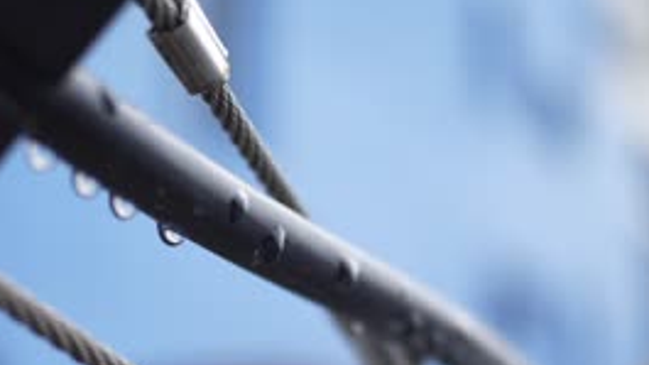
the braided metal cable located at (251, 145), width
Best guess: 0.4 cm.
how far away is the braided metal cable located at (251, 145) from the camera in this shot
The depth is 28.5 cm.
